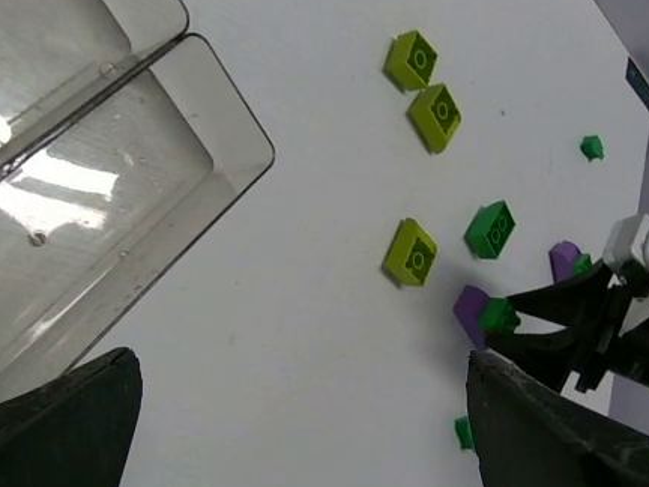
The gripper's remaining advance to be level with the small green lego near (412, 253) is 9.7 inches.
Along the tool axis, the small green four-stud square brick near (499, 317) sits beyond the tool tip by 9.6 inches.
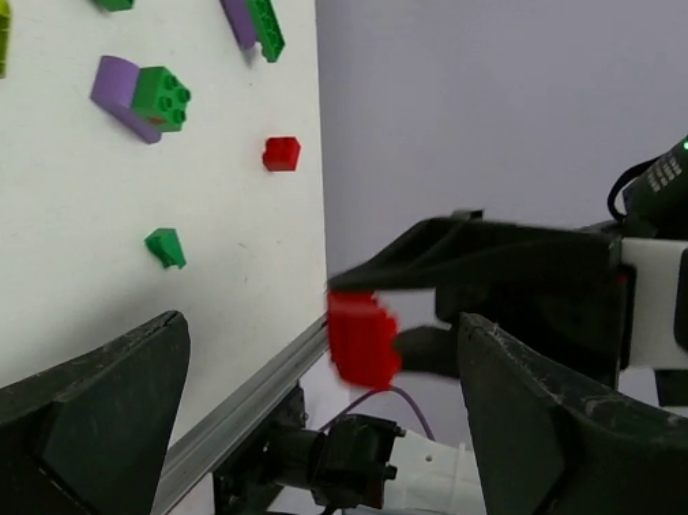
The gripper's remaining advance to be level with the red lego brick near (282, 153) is 14.5 inches.
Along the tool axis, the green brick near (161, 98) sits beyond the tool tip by 8.8 inches.
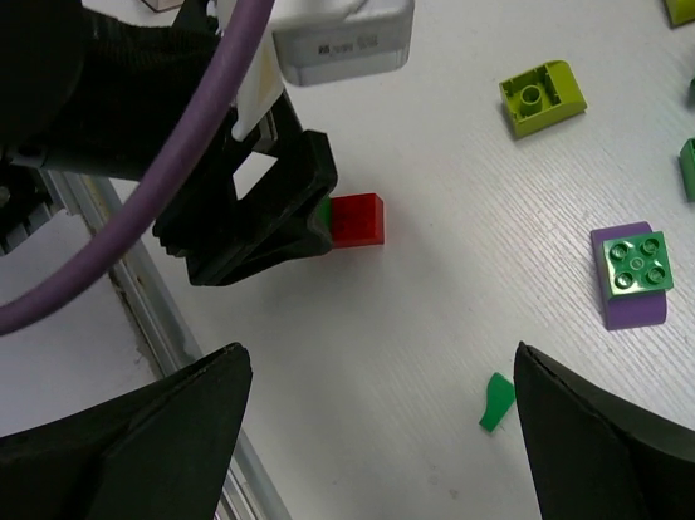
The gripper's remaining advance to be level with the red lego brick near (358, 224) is 6.6 inches.
